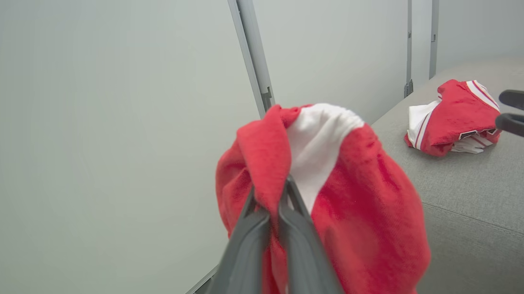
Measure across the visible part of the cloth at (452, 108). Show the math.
Physical size ≈ 14.2 cm
Edge pixels: (452, 79), (452, 151)
Apparent size = 151 − 79 = 72 px
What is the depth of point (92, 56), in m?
0.412
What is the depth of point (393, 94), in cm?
133.5
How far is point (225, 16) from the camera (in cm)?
57.0
